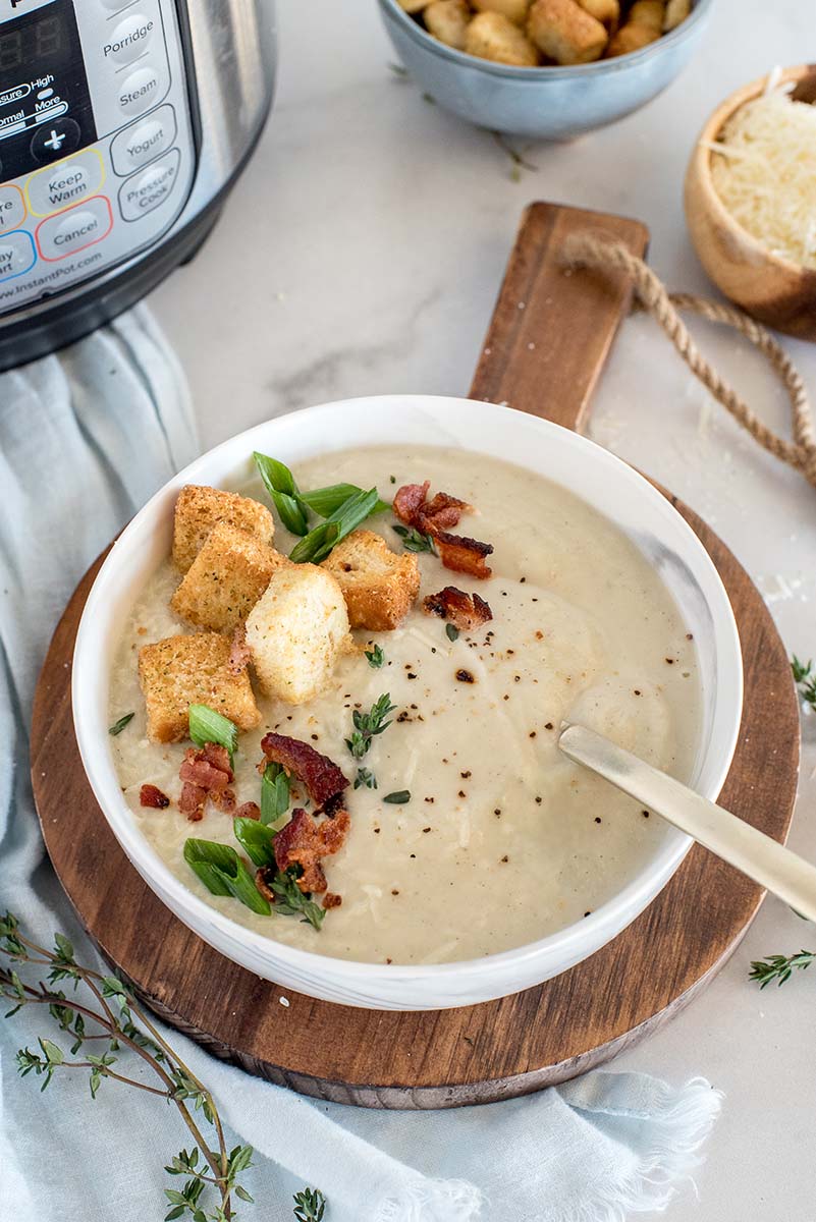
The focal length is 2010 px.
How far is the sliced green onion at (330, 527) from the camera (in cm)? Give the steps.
Edges: (294, 563), (376, 490)
Real size ≈ 3.1 cm
Apparent size = √((376 - 294)² + (563 - 490)²) = 110 px
Depth = focal length · real size / apparent size = 2010 · 3.1 / 110 = 56.6 cm
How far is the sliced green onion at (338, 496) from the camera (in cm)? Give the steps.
Edges: (303, 503), (380, 497)
Real size ≈ 2.2 cm
Apparent size = √((380 - 303)² + (503 - 497)²) = 77 px
Depth = focal length · real size / apparent size = 2010 · 2.2 / 77 = 57.4 cm
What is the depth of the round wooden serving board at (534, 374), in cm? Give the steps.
Edges: (528, 208), (528, 1095)
Real size ≈ 23.8 cm
Apparent size = 1095 - 208 = 887 px
Depth = focal length · real size / apparent size = 2010 · 23.8 / 887 = 53.9 cm
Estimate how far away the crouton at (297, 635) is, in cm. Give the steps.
Edges: (295, 564), (295, 706)
Real size ≈ 3.7 cm
Apparent size = 706 - 564 = 142 px
Depth = focal length · real size / apparent size = 2010 · 3.7 / 142 = 52.4 cm
